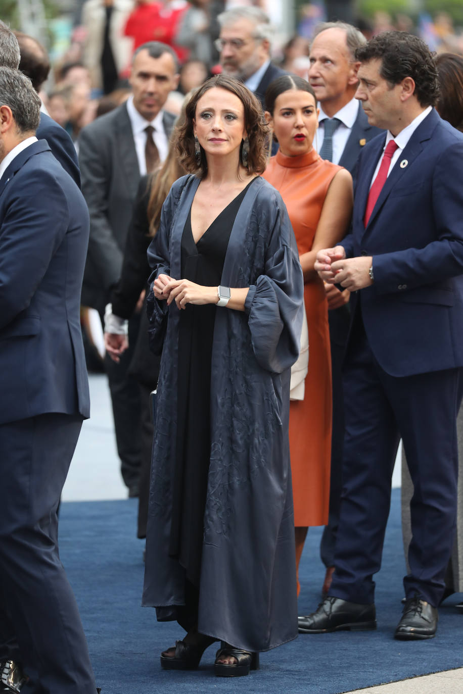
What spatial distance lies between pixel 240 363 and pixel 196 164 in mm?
900

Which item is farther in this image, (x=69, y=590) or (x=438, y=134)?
(x=438, y=134)

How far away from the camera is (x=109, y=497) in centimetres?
1558

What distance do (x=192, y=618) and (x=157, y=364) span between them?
2.93 meters

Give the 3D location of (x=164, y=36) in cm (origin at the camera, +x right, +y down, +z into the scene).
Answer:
(-74, -342, 2705)

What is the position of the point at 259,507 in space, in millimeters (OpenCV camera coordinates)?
(91, 532, 8133)

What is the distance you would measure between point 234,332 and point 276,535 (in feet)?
2.28

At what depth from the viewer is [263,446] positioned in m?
8.18

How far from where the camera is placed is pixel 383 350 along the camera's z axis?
30.4 feet

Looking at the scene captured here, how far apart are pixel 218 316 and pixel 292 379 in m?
1.46

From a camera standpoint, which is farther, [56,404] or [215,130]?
[215,130]

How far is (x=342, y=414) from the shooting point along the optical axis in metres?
10.8

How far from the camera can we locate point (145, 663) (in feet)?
28.6

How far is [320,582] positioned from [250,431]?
3.14m

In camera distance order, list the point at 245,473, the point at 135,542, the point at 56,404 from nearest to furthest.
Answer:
the point at 56,404, the point at 245,473, the point at 135,542

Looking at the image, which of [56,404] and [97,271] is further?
[97,271]

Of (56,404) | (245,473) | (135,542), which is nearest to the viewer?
(56,404)

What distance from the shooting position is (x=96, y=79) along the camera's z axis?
2836 centimetres

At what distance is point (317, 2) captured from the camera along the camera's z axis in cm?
5641

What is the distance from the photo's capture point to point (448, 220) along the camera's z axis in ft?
29.4

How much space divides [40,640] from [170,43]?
21.0 meters

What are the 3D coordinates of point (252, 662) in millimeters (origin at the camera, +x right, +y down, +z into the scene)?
(72, 1090, 8492)

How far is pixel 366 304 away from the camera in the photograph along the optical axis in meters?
9.41
